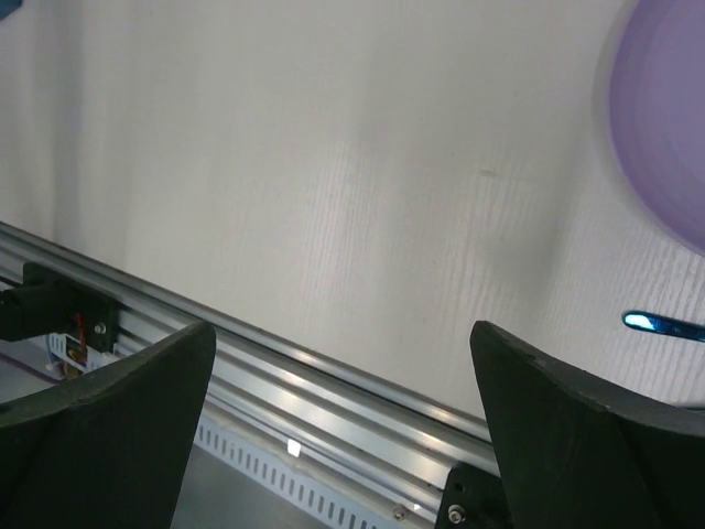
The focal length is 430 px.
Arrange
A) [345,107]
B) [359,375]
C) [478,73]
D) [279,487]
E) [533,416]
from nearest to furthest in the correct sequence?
[533,416] → [478,73] → [345,107] → [359,375] → [279,487]

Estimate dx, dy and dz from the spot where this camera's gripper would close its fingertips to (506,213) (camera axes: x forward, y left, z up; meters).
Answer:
(0.137, -0.106, 0.057)

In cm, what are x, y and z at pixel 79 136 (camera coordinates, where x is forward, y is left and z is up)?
(50.4, 32.2, 15.6)

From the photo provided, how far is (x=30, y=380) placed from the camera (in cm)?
63.6

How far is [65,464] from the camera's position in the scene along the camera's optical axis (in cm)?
7.1

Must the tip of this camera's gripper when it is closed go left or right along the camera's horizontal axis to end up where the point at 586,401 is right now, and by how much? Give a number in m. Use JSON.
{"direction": "right", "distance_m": 0.048}

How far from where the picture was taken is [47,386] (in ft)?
2.001

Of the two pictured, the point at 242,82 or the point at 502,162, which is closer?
the point at 502,162

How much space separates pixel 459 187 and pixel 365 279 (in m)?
0.102

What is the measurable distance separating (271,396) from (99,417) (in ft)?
1.116

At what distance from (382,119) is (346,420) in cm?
24.7

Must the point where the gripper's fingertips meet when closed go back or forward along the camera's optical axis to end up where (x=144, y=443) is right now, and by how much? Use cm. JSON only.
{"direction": "back", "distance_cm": 5.1}

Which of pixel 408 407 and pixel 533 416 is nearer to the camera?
pixel 533 416

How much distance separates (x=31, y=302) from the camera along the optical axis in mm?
493

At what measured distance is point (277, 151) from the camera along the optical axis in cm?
37.0

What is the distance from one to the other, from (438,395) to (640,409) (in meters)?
0.261

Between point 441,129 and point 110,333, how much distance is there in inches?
17.22

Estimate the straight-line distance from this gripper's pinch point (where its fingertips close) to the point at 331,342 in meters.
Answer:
0.224

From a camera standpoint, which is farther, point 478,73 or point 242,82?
point 242,82

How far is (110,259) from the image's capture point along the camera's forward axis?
0.505m

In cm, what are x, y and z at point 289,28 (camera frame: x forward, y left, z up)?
(34.6, 5.1, 19.4)

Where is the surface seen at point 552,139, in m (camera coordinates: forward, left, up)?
(0.267, -0.124, 0.080)

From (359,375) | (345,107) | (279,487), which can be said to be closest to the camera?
(345,107)

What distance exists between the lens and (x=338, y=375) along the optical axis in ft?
1.213

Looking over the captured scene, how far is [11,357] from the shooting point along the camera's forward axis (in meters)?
0.652

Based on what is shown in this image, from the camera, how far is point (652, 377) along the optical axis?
258mm

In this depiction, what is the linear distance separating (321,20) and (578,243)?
0.821 feet
